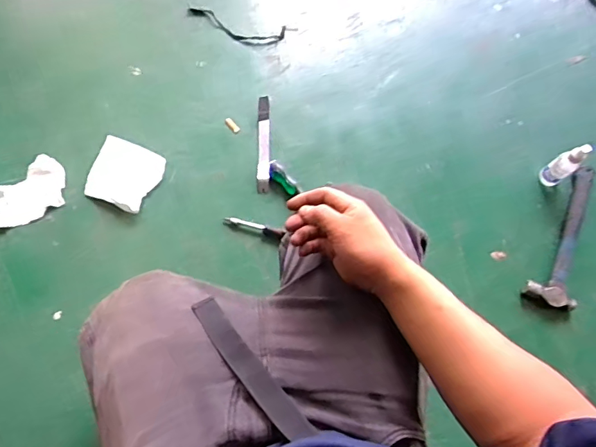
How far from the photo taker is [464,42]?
3.742 ft

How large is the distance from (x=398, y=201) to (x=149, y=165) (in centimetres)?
53.5

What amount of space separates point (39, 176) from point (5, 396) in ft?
1.415

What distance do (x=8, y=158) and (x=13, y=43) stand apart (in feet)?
0.903

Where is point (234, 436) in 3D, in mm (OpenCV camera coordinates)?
(-71, 236, 517)

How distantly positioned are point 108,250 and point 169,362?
17.02 inches

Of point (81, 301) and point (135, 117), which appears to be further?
point (135, 117)

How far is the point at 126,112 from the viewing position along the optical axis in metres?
1.017

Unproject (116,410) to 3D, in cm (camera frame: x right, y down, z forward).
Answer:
(-22.2, 22.8, 56.4)

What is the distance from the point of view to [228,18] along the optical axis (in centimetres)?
111.9

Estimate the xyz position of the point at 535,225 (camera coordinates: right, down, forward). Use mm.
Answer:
(477, 3, 964)

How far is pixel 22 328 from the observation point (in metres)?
0.866

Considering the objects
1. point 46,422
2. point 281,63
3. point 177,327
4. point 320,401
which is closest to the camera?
point 320,401

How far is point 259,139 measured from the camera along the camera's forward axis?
3.391ft

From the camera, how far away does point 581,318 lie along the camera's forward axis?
0.945m

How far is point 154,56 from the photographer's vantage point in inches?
41.82

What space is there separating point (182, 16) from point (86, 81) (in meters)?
0.277

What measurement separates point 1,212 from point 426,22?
103.3 cm

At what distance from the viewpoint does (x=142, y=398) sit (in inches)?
22.02

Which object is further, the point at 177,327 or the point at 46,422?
the point at 46,422

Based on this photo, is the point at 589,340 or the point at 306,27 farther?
the point at 306,27

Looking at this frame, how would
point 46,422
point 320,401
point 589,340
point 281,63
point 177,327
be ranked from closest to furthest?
1. point 320,401
2. point 177,327
3. point 46,422
4. point 589,340
5. point 281,63

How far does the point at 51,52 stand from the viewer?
3.356 feet
